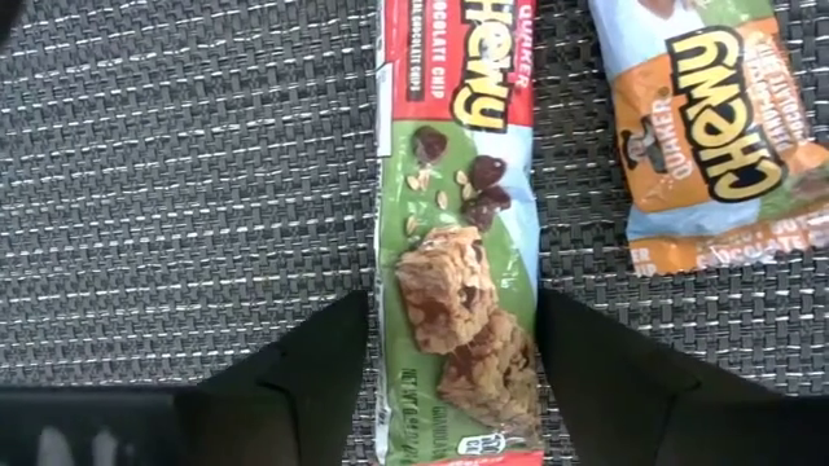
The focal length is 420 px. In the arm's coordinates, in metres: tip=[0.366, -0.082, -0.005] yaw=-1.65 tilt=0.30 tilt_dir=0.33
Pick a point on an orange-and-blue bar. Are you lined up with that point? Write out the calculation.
Orange-and-blue bar: pixel (719, 130)
Spot straight below the gripper: (456, 310)
Error right in the picture ≈ 0.051 m
Error up in the picture ≈ 0.041 m
Picture right, in the arm's axes = (cos(yaw), sin(yaw)) = (cos(-1.65), sin(-1.65)) = (-0.079, -0.997)
Picture up, in the arm's axes = (-sin(yaw), cos(yaw)) = (0.997, -0.079)
Move = error right · picture right + error up · picture up = 0.051 · (-0.079, -0.997) + 0.041 · (0.997, -0.079) = (0.037, -0.054) m
New position = tip + move = (0.366, -0.082) + (0.037, -0.054) = (0.403, -0.136) m
Length of the move = √(0.037² + (-0.054)²) = 0.065 m
Lined up (within 0.02 m)? 0.065 ≥ 0.02, so no
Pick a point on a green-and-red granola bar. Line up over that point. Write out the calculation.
Green-and-red granola bar: pixel (456, 246)
Spot straight below the gripper: (456, 310)
Error right in the picture ≈ 0.001 m
Error up in the picture ≈ 0.018 m
Picture right, in the arm's axes = (cos(yaw), sin(yaw)) = (cos(-1.65), sin(-1.65)) = (-0.079, -0.997)
Picture up, in the arm's axes = (-sin(yaw), cos(yaw)) = (0.997, -0.079)
Move = error right · picture right + error up · picture up = 0.001 · (-0.079, -0.997) + 0.018 · (0.997, -0.079) = (0.018, -0.002) m
New position = tip + move = (0.366, -0.082) + (0.018, -0.002) = (0.384, -0.084) m
Length of the move = √(0.018² + (-0.002)²) = 0.018 m
Lined up before moving (within 0.02 m)? 0.018 < 0.02, so yes
